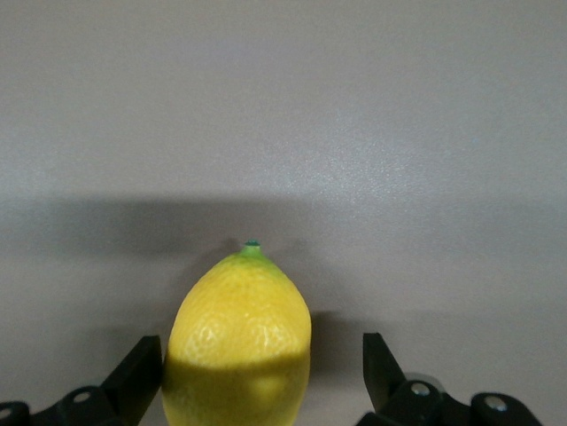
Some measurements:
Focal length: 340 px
- How far do I need to slide sideways to line up with the lemon at 237,341?
- left by 0.7 centimeters
